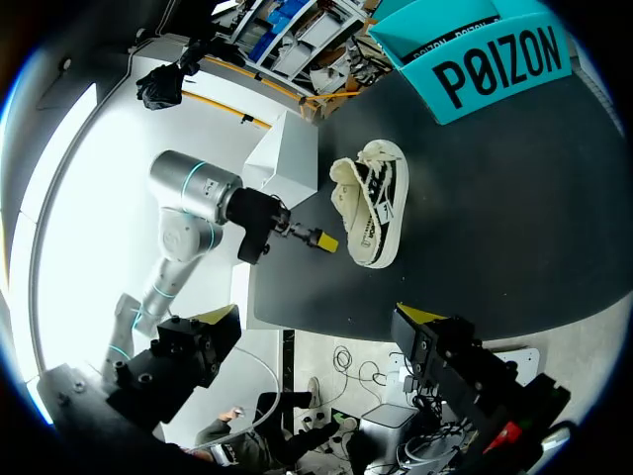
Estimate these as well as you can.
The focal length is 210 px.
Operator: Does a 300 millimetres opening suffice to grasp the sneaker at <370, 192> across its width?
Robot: Yes.
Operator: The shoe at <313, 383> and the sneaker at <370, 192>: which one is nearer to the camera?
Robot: The sneaker.
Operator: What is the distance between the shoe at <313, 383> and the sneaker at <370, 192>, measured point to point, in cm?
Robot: Roughly 166.4 centimetres.
